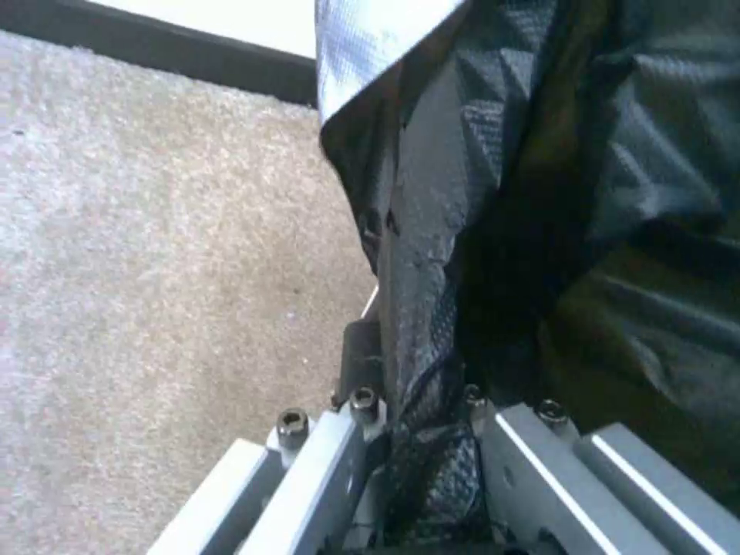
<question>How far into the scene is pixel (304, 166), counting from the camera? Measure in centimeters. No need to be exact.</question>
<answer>About 47 centimeters.</answer>
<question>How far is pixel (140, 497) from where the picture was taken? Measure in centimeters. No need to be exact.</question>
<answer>About 32 centimeters.</answer>
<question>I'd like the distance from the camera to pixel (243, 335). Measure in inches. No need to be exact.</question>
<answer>About 15 inches.</answer>
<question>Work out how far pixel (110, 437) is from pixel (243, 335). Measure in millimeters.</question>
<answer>About 130 millimeters.</answer>
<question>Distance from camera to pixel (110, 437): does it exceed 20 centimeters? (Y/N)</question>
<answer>Y.</answer>
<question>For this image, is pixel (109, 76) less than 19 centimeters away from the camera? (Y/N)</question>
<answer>N.</answer>
